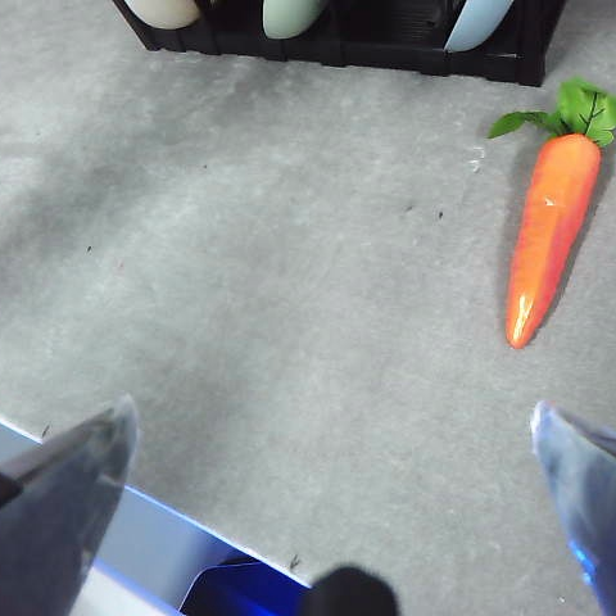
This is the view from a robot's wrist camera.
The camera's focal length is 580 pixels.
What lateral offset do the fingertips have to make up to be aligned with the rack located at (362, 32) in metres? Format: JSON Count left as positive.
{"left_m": -0.020}
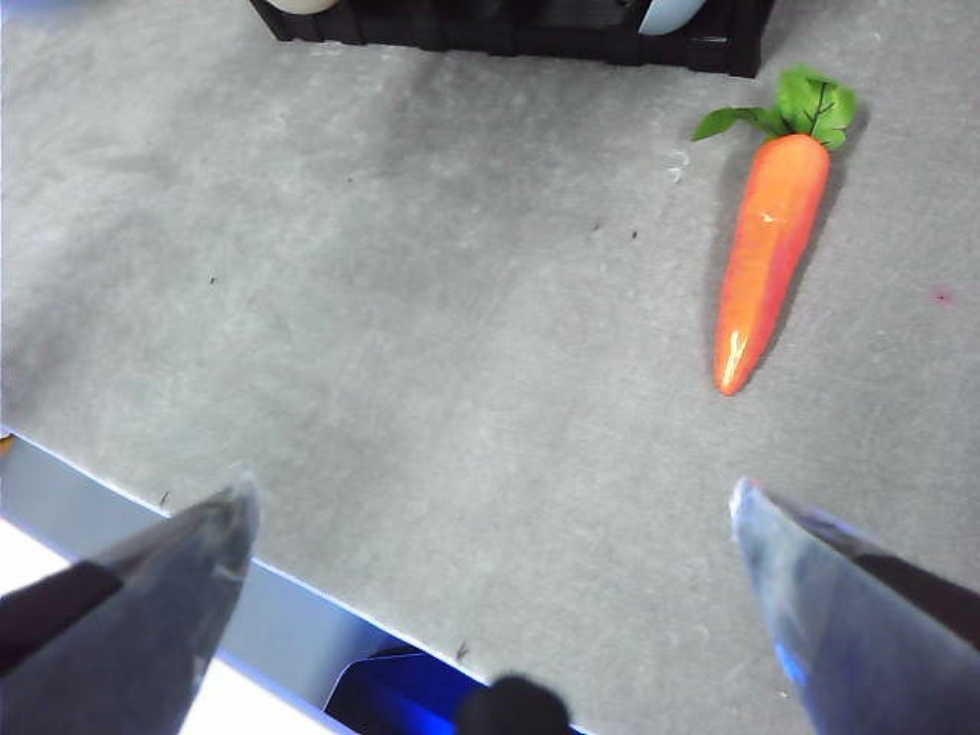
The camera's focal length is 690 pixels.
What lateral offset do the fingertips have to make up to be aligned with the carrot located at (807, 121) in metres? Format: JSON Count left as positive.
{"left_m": -0.166}
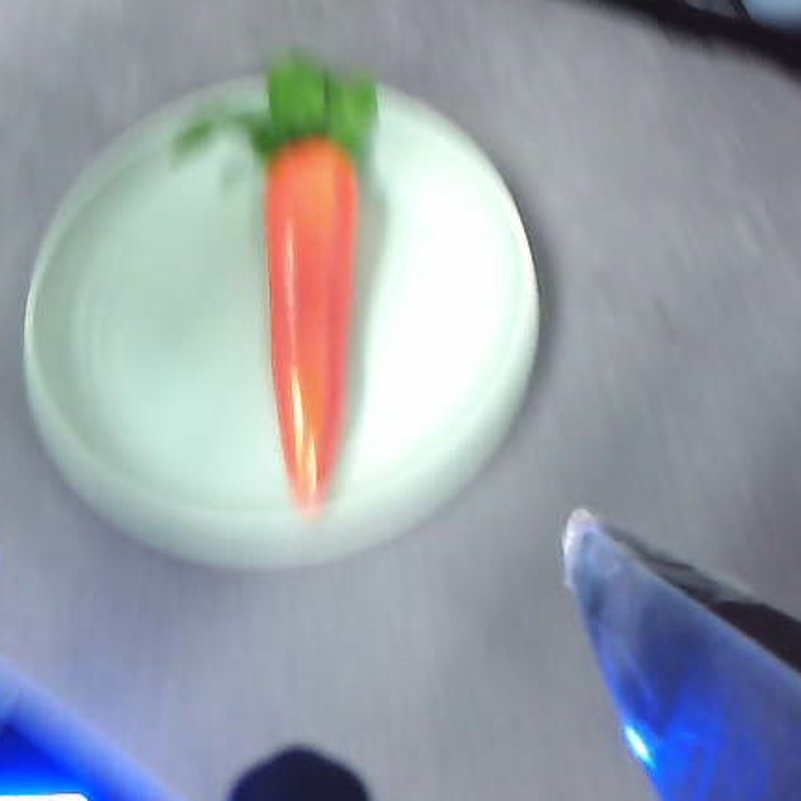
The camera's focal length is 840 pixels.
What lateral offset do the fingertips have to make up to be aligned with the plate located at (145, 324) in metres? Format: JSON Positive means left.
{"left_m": 0.059}
